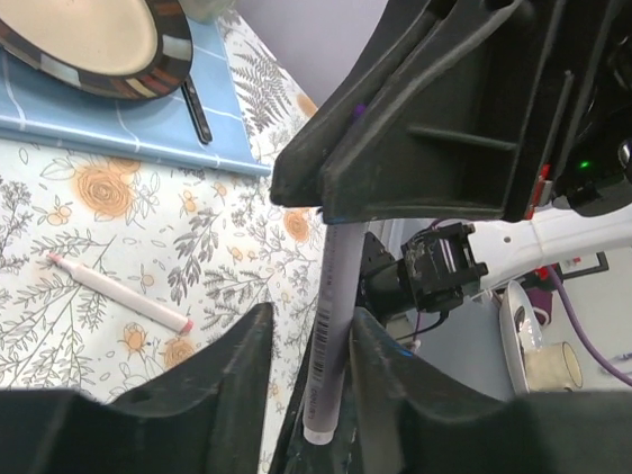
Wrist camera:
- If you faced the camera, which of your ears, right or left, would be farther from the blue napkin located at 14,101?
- left
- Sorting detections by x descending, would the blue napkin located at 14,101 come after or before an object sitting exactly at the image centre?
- after
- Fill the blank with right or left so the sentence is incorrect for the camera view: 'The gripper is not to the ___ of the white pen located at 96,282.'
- right
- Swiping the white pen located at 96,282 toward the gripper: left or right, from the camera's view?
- right
